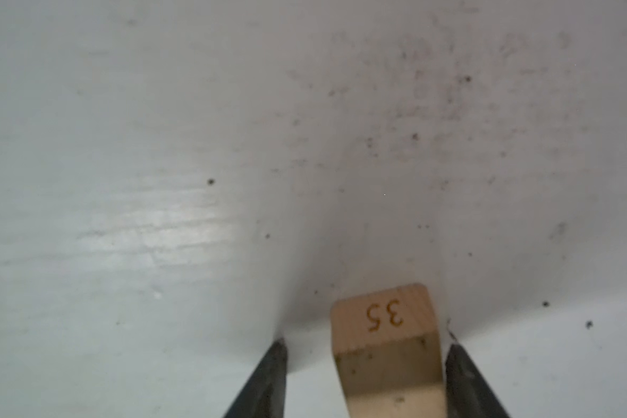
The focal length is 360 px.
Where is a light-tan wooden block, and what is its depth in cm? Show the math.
Pixel: (387, 351)
Opposite edges: (344, 392), (443, 382)
Apparent size = √((443 - 344)² + (392 - 382)²) = 100 px
Physical size ≈ 2.2 cm
Distance = focal length × physical size / apparent size = 360 × 2.2 / 100 = 7.9 cm
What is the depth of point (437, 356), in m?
0.077
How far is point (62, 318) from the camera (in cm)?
8.1
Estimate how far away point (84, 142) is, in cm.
6.6
